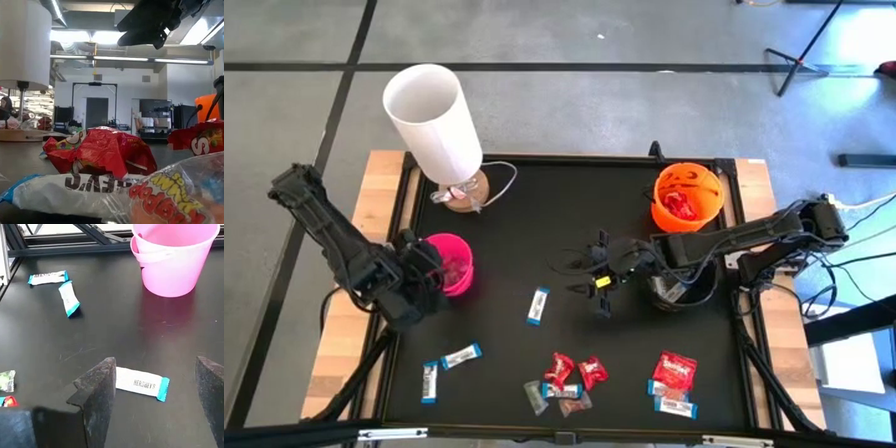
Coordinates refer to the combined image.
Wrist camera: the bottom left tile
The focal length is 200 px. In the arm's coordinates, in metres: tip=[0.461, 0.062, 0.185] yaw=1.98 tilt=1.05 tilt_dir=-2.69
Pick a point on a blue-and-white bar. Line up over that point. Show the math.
Blue-and-white bar: at (142, 386)
Spot straight below the gripper: (153, 443)
Offset right in the image ≈ -0.012 m
Offset up in the image ≈ 0.071 m
Image right, in the arm's axes = (cos(yaw), sin(yaw)) = (cos(1.98), sin(1.98)) = (-0.398, 0.917)
Image up, in the arm's axes = (-sin(yaw), cos(yaw)) = (-0.917, -0.398)
Move = offset right × image right + offset up × image up = -0.012 × (-0.398, 0.917) + 0.071 × (-0.917, -0.398) = (-0.060, -0.039) m
New position = tip + move = (0.461, 0.062) + (-0.060, -0.039) = (0.401, 0.023) m
Length of the move = √((-0.060)² + (-0.039)²) = 0.072 m
Lined up before moving (within 0.02 m)? 0.072 ≥ 0.02, so no
